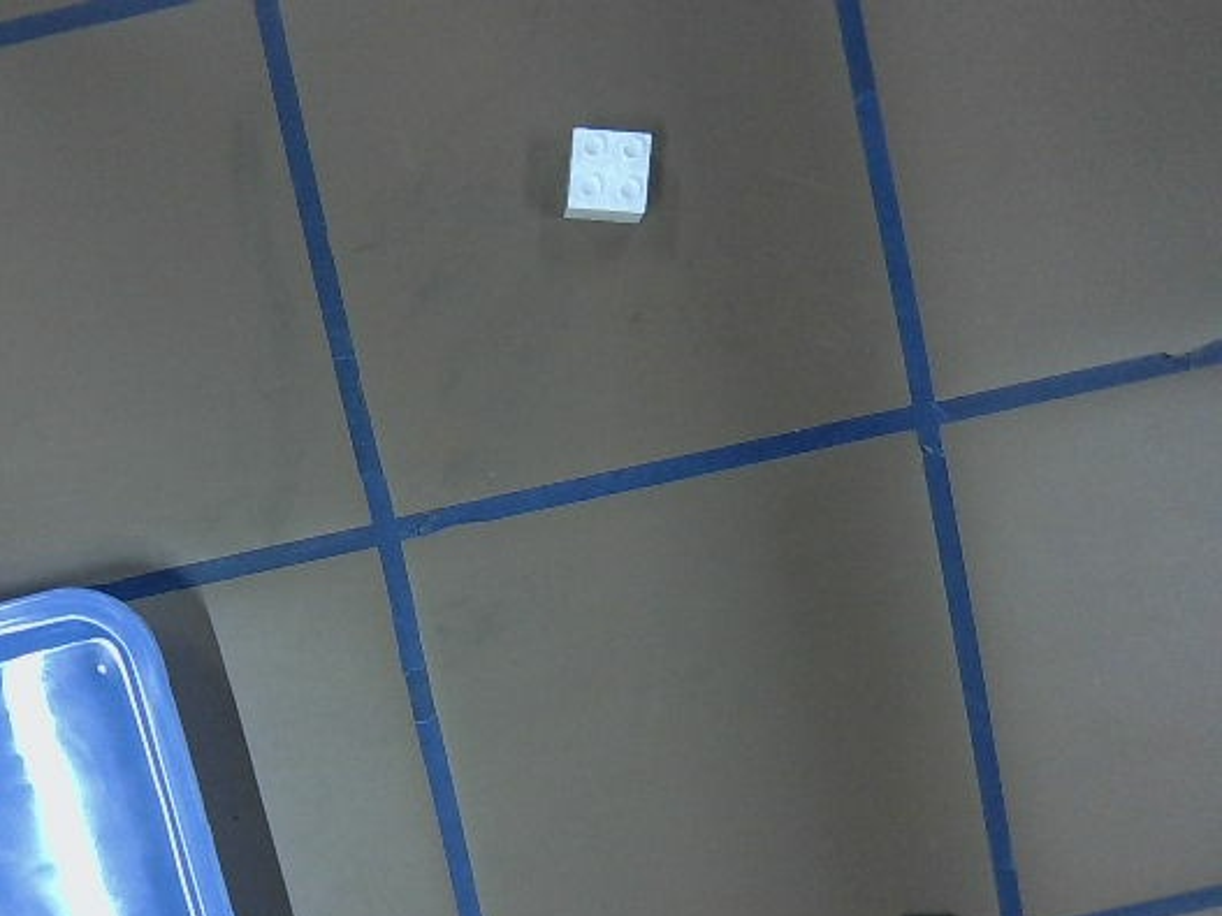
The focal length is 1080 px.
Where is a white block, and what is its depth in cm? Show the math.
Position in the image: (611, 161)
Endpoints: (604, 218), (611, 131)
Apparent size = sqrt((611 - 604)^2 + (218 - 131)^2) = 87 px
Actual size ≈ 3.5 cm
Distance from the camera = focal length * actual size / apparent size = 1080 * 3.5 / 87 = 43.4 cm
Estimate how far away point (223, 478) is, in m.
0.46
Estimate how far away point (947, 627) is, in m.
0.47
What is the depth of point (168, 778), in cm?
44.7
